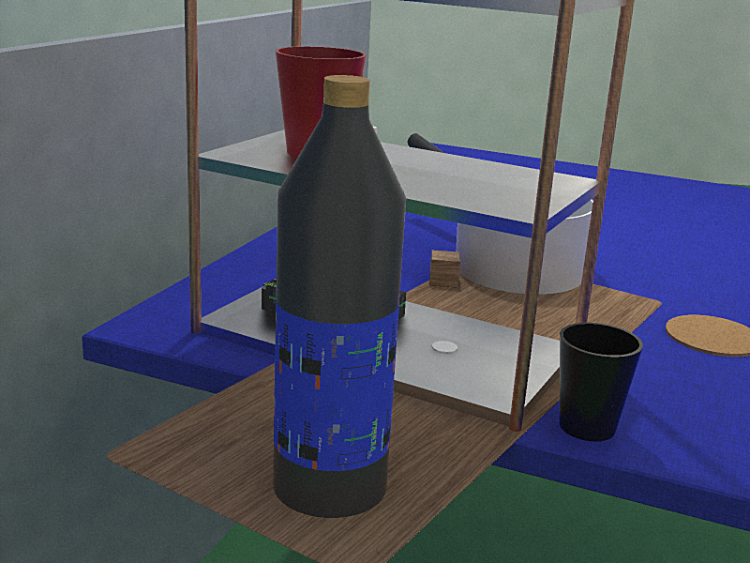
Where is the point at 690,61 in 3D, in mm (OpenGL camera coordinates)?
(1384, 965, -4099)

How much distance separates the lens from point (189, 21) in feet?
2.805

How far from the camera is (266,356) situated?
0.929 meters

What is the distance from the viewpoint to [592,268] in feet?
3.042

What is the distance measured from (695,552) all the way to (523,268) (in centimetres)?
87.4

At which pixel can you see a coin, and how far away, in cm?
(444,346), 93.7 cm

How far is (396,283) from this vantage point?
64.5 cm

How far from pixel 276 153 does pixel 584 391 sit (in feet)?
1.250

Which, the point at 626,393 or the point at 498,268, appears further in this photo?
the point at 498,268

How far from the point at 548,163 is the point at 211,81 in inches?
29.60

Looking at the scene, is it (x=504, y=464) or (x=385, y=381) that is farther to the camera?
(x=504, y=464)

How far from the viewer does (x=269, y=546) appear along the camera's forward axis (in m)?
1.647

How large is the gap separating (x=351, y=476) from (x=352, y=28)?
1266 mm

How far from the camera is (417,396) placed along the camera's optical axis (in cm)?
86.1

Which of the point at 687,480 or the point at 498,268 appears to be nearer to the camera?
the point at 687,480

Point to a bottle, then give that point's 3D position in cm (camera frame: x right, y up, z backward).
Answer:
(337, 311), at (-2.5, -2.0, -62.4)

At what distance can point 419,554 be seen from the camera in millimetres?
1650

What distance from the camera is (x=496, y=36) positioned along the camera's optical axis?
13.503 ft

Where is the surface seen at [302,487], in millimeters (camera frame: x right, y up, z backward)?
(-53, -150, -679)
